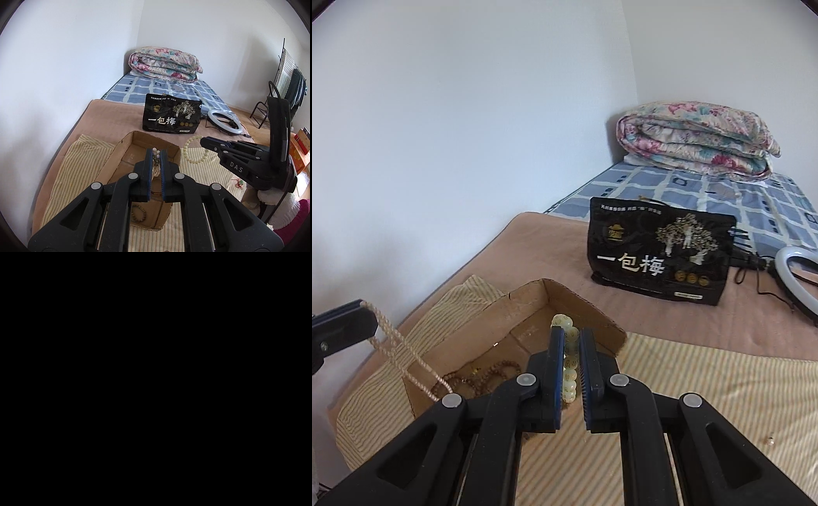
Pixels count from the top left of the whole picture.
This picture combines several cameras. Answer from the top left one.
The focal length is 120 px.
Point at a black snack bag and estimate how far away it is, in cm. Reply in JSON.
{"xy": [171, 114], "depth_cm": 47.5}
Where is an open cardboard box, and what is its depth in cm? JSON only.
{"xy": [175, 150], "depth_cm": 36.8}
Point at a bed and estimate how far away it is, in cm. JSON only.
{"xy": [116, 116], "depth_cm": 52.5}
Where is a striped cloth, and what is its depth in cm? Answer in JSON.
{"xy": [77, 174], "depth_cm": 26.7}
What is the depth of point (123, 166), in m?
0.327
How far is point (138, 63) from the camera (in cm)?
103.3
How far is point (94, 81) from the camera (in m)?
0.547
